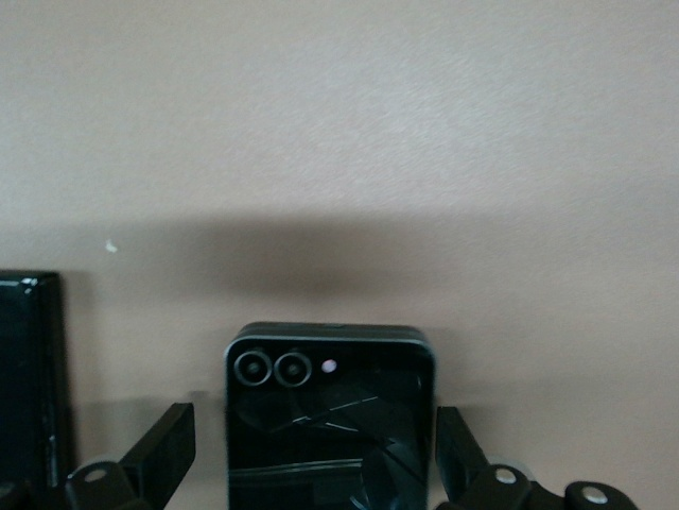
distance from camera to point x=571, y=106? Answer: 5.4 inches
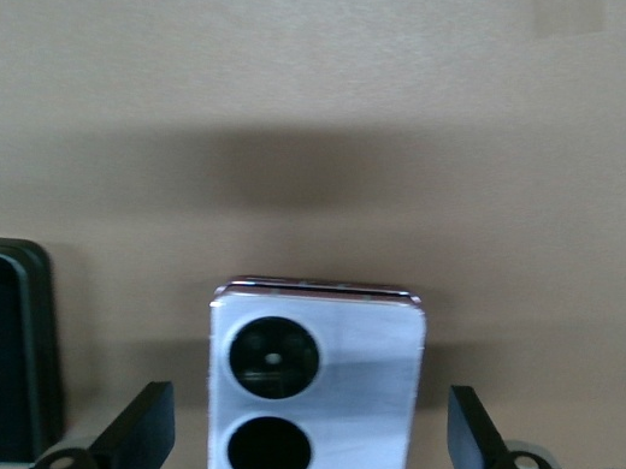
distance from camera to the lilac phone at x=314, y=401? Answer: 6.7 inches
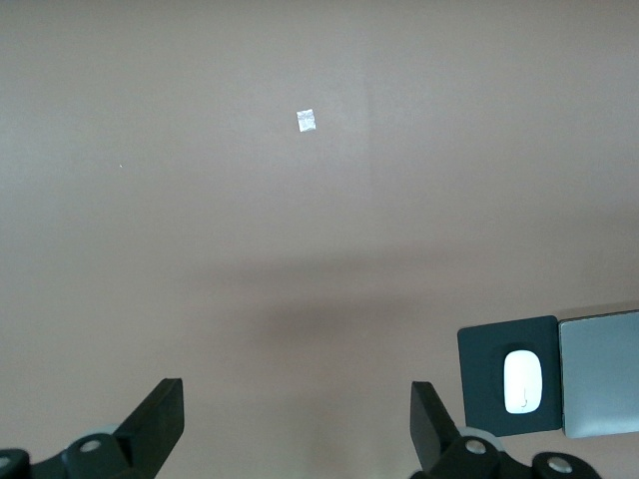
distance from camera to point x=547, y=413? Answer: 25.5 inches
